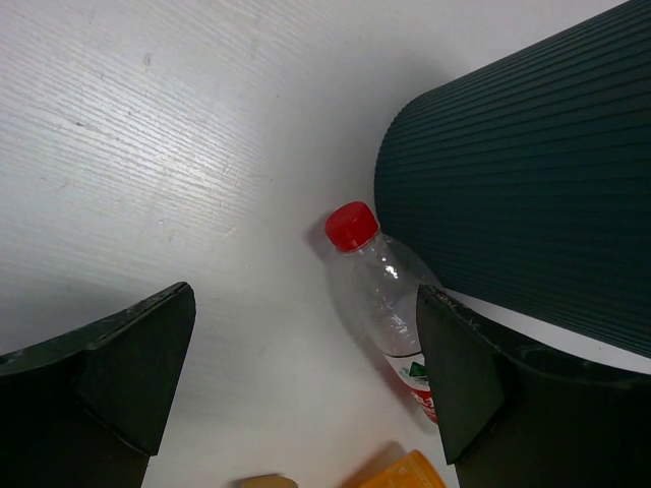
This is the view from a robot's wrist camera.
- How far ahead along the tool axis is the red cap from the TCP?
- 0.084 m
- How far to the left or right of where the gripper is pointing is the orange bottle?
- Right 0.075 m
- Please report the left/right offset of the red cap from the gripper.
- Right 0.025 m
